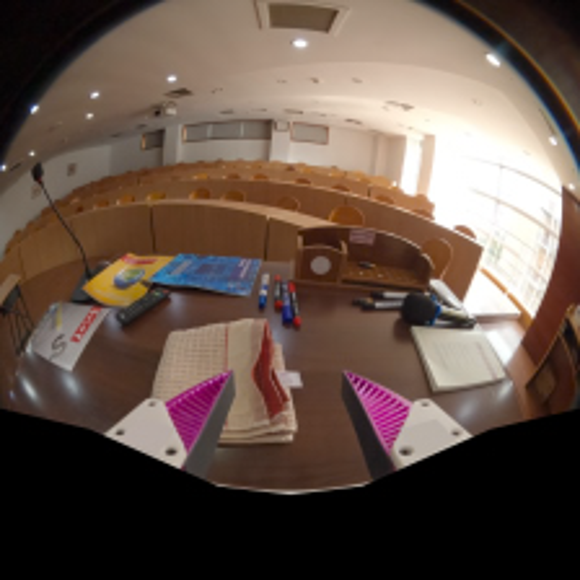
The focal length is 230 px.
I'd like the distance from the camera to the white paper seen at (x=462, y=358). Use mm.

Roughly 373 mm from the viewpoint.

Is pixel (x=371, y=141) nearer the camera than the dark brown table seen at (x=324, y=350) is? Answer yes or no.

No.

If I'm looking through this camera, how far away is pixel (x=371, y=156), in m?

Maybe 5.990 m.

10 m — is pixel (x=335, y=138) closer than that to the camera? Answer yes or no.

Yes.

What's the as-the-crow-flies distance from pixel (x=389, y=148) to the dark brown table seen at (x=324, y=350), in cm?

Close to 757.8 cm.

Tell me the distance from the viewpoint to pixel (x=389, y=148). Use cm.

The depth is 562.7 cm.

